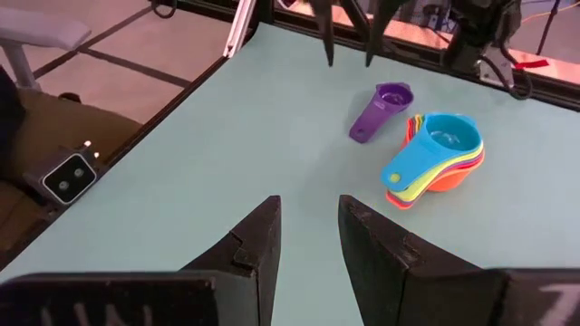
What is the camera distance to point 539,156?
15.45 inches

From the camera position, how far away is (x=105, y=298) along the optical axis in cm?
3.5

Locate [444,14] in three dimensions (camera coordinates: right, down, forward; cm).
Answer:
(29.0, -27.3, 54.4)

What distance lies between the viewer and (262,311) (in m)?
0.069

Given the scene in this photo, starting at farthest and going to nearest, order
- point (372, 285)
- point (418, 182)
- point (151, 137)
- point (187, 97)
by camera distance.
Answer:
point (187, 97) → point (151, 137) → point (418, 182) → point (372, 285)

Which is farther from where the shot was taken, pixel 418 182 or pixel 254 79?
pixel 254 79

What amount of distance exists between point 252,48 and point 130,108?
1.277 meters

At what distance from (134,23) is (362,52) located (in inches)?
84.65

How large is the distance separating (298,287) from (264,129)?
21.1 centimetres

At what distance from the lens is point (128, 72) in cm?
174.5

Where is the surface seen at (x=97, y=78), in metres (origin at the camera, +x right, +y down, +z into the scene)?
(-1.099, -0.485, 1.700)

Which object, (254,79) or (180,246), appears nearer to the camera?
(180,246)

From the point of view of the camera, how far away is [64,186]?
0.299 meters

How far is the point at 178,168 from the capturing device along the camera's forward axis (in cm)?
35.6

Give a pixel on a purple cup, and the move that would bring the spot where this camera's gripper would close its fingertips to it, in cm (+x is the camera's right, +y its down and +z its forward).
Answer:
(381, 110), offset (11.7, -8.9, 29.5)

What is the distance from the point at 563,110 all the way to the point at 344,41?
1.190 feet

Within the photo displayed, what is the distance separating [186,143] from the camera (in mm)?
382

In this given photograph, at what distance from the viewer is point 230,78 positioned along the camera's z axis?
47.3cm
